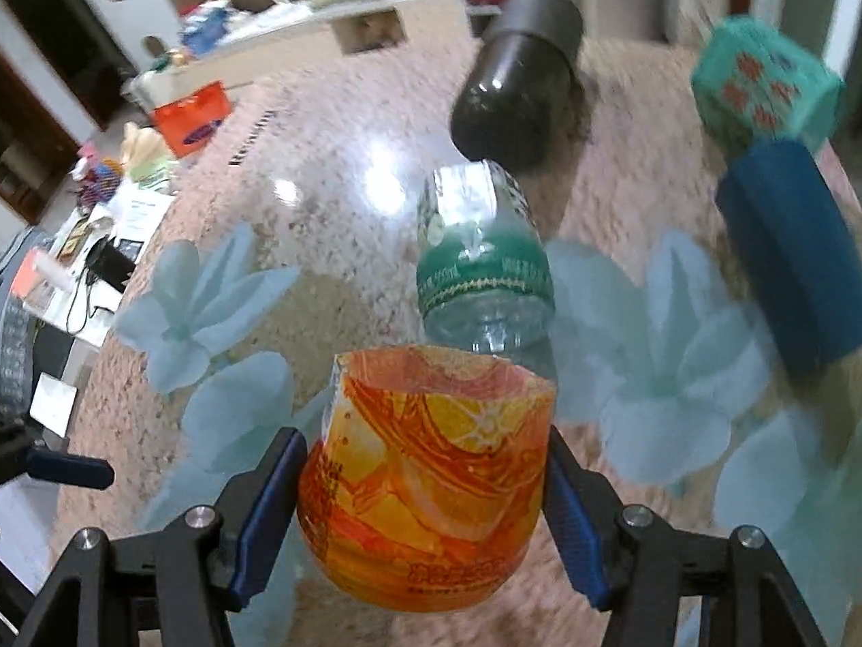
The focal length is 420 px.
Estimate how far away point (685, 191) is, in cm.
23.1
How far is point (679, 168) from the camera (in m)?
0.240
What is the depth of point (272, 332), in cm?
26.1
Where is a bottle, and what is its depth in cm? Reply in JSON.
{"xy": [482, 271], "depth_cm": 16.7}
